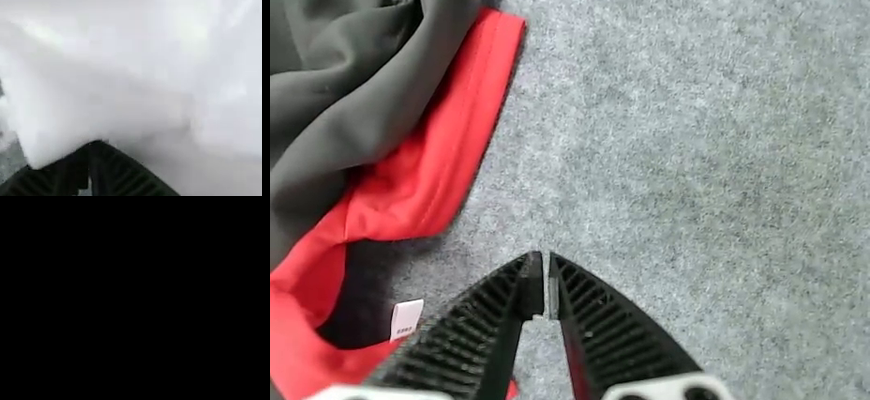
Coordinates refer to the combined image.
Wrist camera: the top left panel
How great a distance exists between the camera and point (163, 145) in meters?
0.147

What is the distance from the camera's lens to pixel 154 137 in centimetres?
14.5

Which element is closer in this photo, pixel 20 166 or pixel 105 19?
pixel 105 19

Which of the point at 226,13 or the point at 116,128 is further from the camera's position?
the point at 116,128

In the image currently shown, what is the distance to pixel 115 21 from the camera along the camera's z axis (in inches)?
4.91

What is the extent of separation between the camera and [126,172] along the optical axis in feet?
0.369

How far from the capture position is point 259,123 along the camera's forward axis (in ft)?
0.442

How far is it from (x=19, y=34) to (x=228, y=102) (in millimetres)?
78

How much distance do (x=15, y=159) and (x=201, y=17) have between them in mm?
106

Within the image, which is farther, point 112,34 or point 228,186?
point 228,186

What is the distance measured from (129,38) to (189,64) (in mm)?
22

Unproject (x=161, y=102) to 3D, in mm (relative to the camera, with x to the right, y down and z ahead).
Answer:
(11, 2, 138)

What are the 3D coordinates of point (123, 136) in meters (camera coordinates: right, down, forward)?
(-0.003, 0.015, 0.144)

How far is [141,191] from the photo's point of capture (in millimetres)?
104

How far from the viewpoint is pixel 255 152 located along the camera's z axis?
0.466 feet

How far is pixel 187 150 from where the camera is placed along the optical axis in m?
0.147

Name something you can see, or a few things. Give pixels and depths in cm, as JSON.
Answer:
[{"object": "white shirt", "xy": [181, 31], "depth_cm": 12.3}]

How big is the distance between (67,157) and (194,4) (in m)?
0.064
